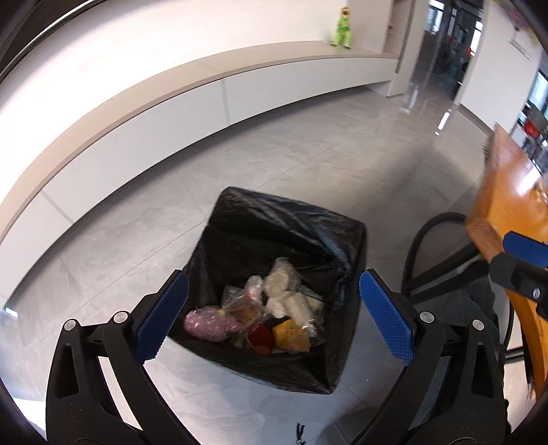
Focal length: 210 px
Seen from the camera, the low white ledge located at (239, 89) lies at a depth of 57.3cm.
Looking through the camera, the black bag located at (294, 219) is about 42.9cm away.
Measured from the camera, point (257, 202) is 43.7cm away.
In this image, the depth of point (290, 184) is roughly 74.7cm.
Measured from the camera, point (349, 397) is 39.5cm away.
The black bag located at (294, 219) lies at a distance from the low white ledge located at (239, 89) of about 46.4cm.
